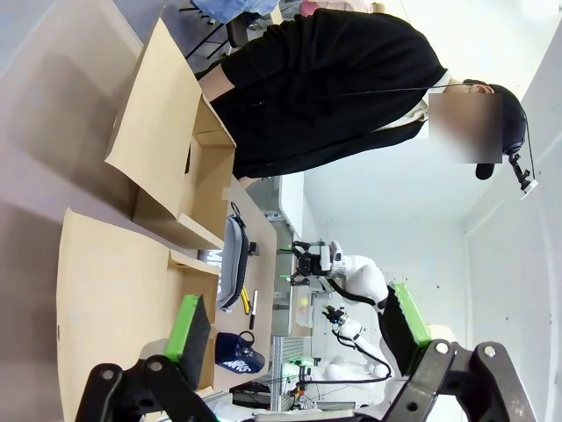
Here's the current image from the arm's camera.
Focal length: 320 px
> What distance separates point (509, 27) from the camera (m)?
1.82m
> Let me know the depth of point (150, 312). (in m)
0.37m
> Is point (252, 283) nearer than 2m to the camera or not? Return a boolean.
True
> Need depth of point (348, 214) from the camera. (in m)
3.84m
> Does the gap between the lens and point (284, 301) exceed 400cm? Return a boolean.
False
